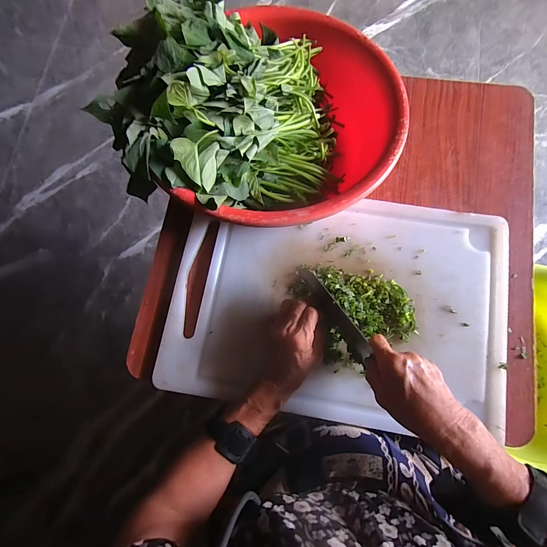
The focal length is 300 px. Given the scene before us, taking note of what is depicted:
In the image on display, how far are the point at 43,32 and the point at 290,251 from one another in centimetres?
134.0

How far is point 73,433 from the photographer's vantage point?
0.812 meters

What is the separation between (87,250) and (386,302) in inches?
34.68

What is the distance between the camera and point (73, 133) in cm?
103.3

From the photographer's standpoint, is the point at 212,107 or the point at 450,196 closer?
the point at 212,107

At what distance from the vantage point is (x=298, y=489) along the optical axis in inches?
12.56

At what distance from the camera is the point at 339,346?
41.6 centimetres

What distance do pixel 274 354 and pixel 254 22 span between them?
48.0cm

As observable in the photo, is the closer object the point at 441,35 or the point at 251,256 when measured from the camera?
the point at 251,256

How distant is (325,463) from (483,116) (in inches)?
23.21

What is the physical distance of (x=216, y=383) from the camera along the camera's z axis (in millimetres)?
408

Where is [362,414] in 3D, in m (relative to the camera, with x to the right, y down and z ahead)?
(0.121, 0.193, 0.401)

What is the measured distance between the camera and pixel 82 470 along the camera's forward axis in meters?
0.820

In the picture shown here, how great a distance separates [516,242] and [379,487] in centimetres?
40.5

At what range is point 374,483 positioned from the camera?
1.041 ft

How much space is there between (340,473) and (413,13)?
1.492 metres

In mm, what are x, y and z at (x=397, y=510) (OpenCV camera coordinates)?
(117, 225, 276)

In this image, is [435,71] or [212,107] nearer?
[212,107]

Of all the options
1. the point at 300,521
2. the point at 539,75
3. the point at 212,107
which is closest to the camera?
the point at 300,521

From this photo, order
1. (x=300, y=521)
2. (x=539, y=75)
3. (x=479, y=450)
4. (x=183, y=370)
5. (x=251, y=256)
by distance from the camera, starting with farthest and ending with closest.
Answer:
(x=539, y=75)
(x=251, y=256)
(x=183, y=370)
(x=479, y=450)
(x=300, y=521)

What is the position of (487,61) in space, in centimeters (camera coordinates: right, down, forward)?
(76.8, -75.8, 107.6)

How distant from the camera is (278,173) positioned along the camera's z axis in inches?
15.79

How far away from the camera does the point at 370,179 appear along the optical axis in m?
0.351
